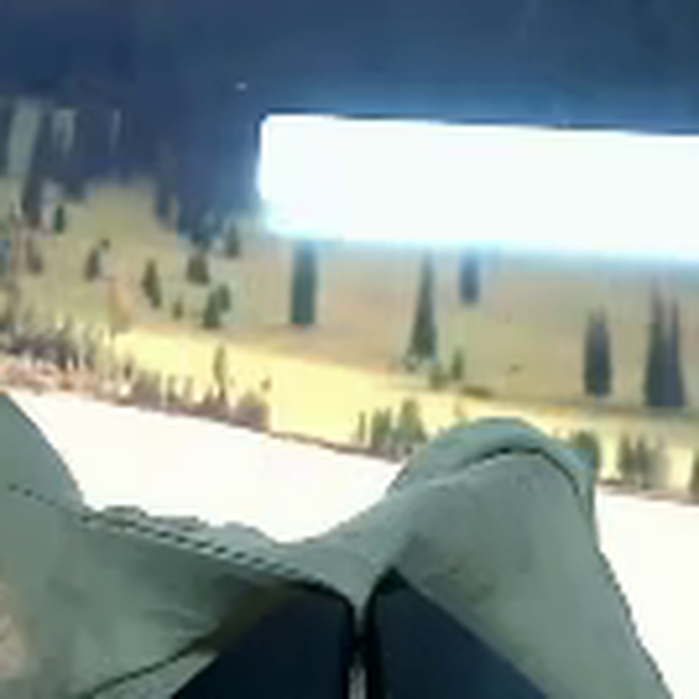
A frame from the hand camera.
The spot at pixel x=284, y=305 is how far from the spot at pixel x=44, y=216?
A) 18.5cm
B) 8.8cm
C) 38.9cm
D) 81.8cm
B

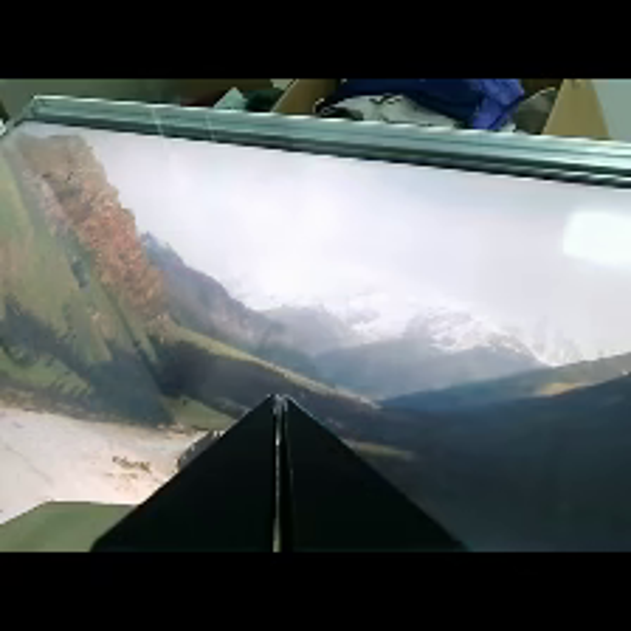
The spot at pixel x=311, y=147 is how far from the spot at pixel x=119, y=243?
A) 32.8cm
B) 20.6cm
A

